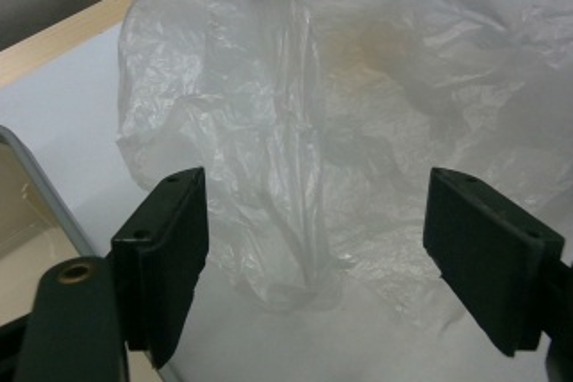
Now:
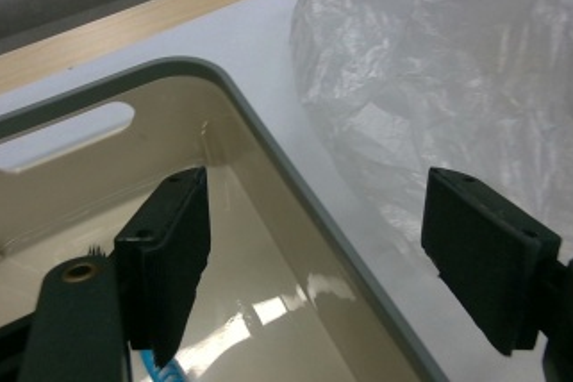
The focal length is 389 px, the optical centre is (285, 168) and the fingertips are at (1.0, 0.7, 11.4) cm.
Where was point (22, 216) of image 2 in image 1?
out of view
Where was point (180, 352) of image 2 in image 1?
out of view
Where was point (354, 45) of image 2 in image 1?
[168, 69]
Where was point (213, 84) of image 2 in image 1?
[7, 147]
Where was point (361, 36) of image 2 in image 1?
[174, 59]
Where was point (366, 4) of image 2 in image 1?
[175, 25]
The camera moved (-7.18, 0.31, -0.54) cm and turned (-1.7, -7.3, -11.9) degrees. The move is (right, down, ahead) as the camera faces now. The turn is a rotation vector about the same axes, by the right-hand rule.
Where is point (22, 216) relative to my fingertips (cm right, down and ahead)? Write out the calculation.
In image 1: out of view, so can't triangulate
Depth by eye ≈ 24.3 cm
Right of the camera ≈ -16.6 cm
Down from the camera ≈ 3.1 cm
Offset = (right, down, depth) - fingertips = (-16.6, 3.1, 24.3) - (1.0, 0.7, 11.4) = (-17.6, 2.4, 12.9) cm
Is that point where the fingertips would close? no
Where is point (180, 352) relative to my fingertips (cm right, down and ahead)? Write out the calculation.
In image 1: out of view, so can't triangulate
Depth by eye ≈ 21.3 cm
Right of the camera = (x - centre x) * depth / focal length = (180 - 285) * 21.3 / 389 = -5.7 cm
Down from the camera = (y - centre y) * depth / focal length = (352 - 168) * 21.3 / 389 = 10.1 cm
Offset = (right, down, depth) - fingertips = (-5.7, 10.1, 21.3) - (1.0, 0.7, 11.4) = (-6.7, 9.4, 9.9) cm
Is that point where the fingertips would close? no
